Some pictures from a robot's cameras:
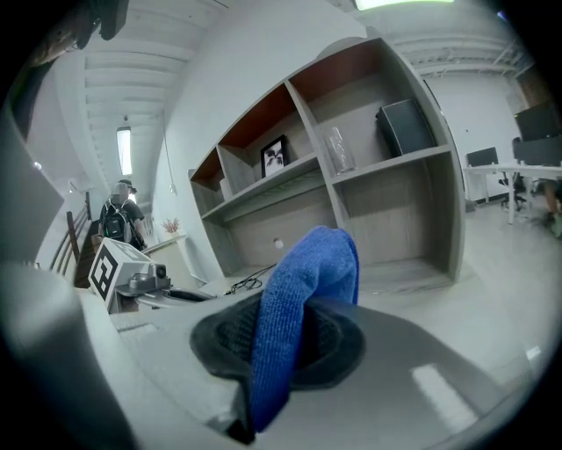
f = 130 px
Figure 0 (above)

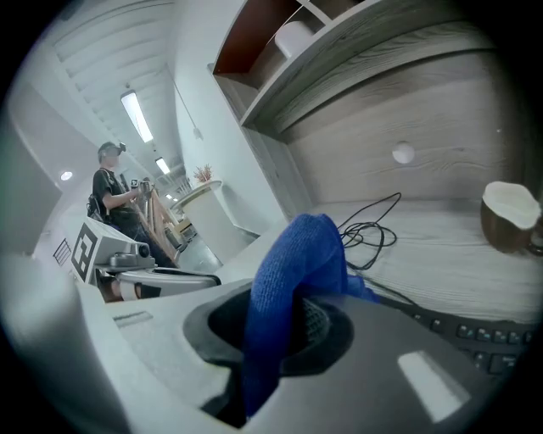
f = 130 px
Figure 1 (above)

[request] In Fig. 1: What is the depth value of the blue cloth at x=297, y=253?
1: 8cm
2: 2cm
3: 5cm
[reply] 1
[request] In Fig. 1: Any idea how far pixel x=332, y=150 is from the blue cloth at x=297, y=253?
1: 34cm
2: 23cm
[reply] 1
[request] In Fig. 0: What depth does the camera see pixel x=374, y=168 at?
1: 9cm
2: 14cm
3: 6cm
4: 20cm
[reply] 4
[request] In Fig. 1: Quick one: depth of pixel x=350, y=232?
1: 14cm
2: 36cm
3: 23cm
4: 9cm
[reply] 3
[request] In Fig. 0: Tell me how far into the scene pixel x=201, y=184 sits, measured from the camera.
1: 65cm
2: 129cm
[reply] 1
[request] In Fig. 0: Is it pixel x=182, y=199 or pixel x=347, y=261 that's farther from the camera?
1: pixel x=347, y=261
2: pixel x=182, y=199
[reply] 2
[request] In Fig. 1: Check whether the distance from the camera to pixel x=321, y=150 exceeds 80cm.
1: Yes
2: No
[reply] 2
